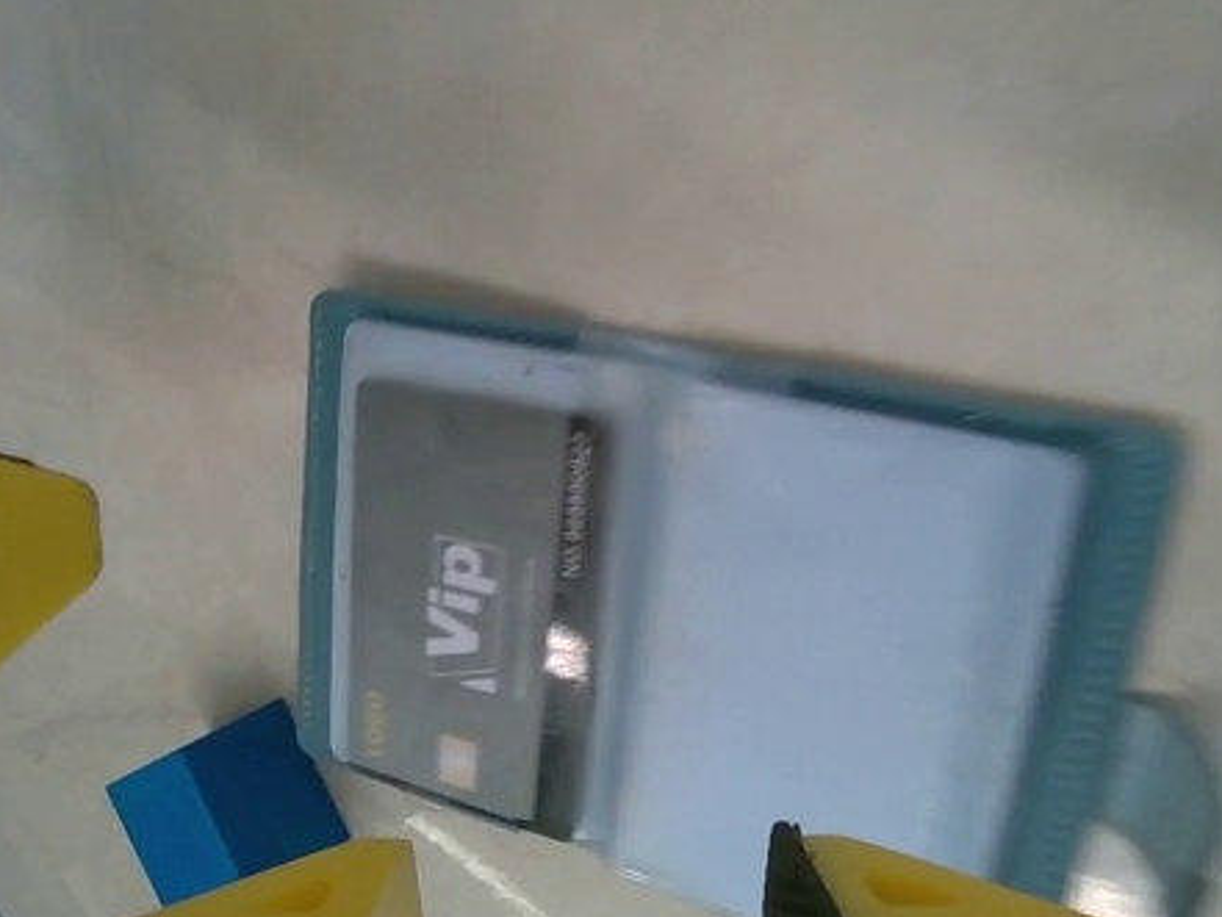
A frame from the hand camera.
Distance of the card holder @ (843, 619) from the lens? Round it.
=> 18 centimetres
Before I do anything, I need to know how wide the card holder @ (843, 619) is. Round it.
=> 10 centimetres
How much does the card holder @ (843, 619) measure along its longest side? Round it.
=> 16 centimetres
